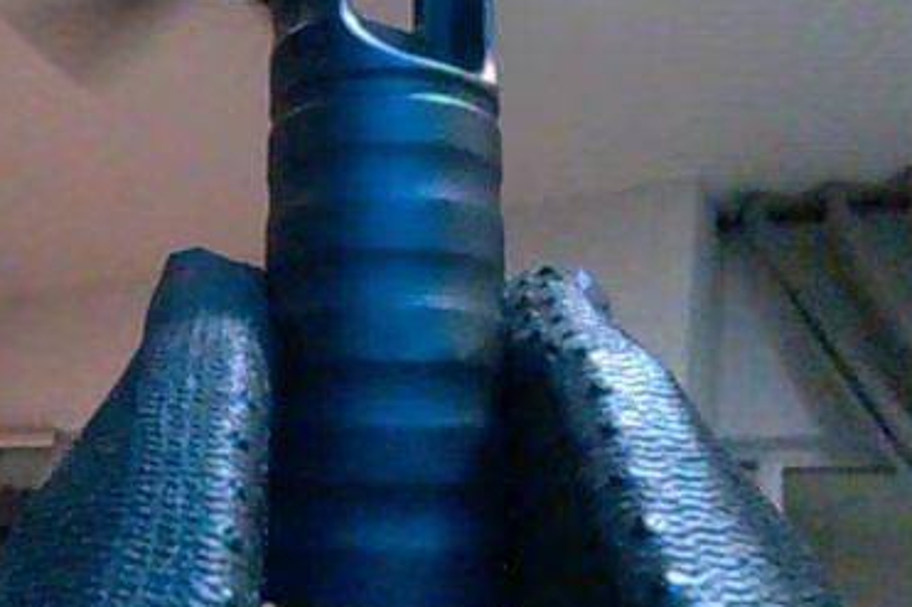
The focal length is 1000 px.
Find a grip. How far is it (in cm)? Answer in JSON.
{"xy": [387, 232], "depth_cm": 8.6}
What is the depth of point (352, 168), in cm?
8.9
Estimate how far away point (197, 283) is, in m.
0.09
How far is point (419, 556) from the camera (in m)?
0.08
